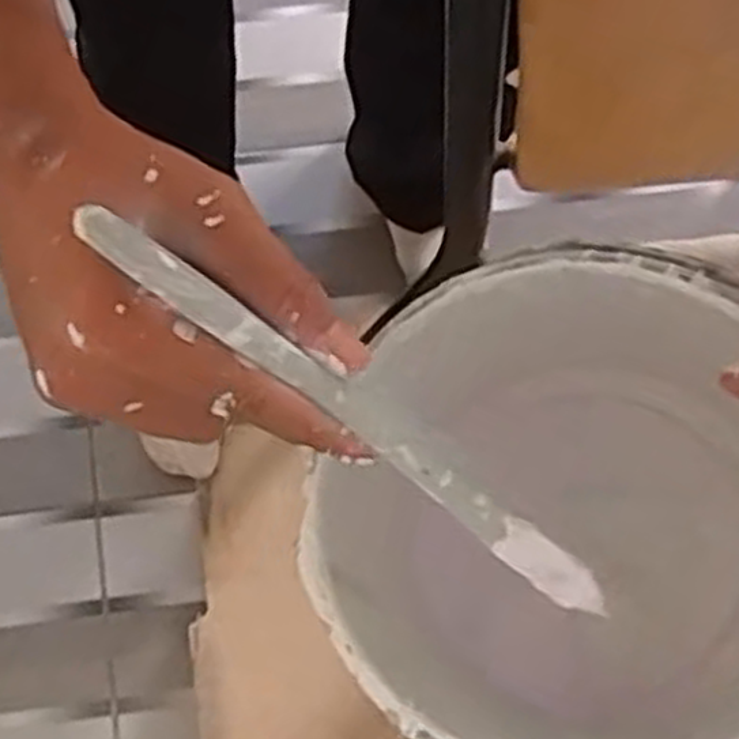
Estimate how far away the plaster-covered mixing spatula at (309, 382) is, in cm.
28.8
